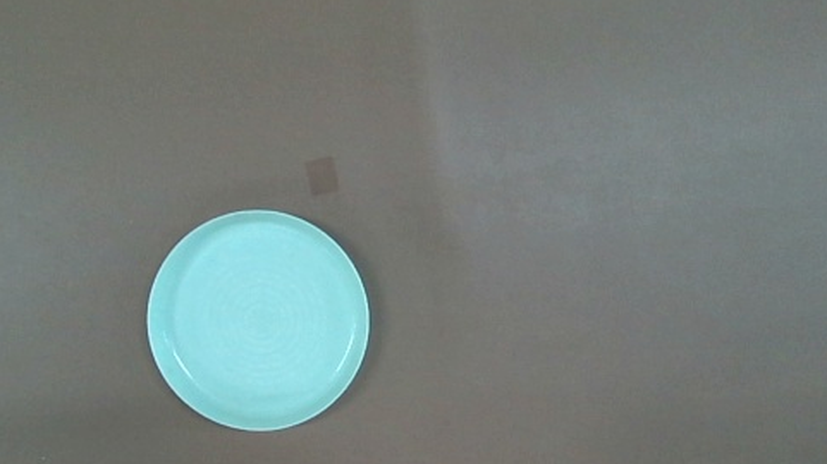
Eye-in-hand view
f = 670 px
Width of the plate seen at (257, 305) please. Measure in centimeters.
Looks like 18.7 cm.
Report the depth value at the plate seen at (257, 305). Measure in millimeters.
About 570 mm.
